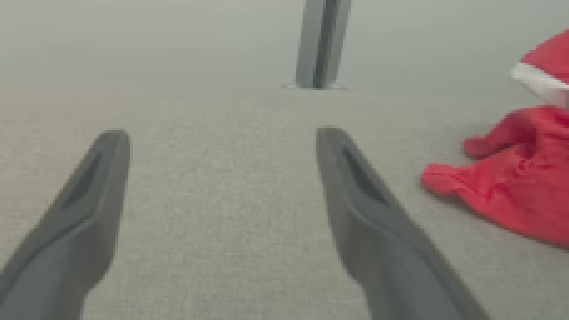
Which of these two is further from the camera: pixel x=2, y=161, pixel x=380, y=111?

That's pixel x=380, y=111.

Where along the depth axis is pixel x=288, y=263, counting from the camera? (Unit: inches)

Around 10.5 inches.

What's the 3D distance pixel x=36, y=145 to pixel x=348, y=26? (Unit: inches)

roughly 21.1 inches

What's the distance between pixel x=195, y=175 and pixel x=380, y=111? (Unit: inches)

My estimate is 7.9 inches.

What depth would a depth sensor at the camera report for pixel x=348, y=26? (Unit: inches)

Approximately 29.2 inches.

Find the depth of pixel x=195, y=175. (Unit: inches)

Approximately 12.7 inches.

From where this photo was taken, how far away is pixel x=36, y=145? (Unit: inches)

Somewhere near 13.3 inches.

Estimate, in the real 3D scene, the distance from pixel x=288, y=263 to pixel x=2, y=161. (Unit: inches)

Roughly 8.4 inches in a straight line.

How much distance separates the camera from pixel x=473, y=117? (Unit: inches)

Looks like 17.6 inches.

